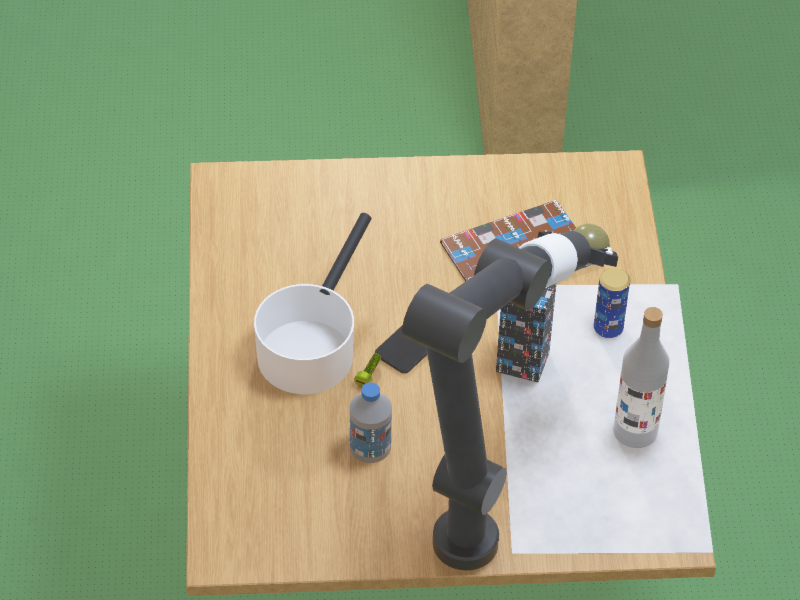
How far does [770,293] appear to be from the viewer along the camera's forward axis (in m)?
5.126

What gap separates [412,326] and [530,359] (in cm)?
79.2

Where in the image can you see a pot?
(308, 329)

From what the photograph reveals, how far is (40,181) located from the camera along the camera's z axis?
17.467 feet

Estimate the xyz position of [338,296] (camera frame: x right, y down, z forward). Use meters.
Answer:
(-0.106, -0.006, 3.857)

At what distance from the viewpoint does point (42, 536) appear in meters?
4.653

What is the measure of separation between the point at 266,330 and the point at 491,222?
48.2 centimetres

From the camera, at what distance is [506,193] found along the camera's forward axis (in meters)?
4.153

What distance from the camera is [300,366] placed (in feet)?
12.382

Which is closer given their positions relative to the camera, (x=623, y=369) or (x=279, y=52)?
(x=623, y=369)

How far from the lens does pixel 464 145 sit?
5425mm

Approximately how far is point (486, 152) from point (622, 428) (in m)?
1.694

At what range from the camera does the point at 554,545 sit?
11.926ft

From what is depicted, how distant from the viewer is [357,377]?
3.827 meters

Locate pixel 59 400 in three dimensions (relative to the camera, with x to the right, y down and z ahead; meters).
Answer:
(-0.741, 0.219, 4.890)

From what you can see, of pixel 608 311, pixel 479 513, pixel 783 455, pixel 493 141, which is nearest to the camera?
pixel 479 513

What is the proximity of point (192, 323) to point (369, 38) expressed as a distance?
6.216ft

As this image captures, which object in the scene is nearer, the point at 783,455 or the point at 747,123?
the point at 783,455
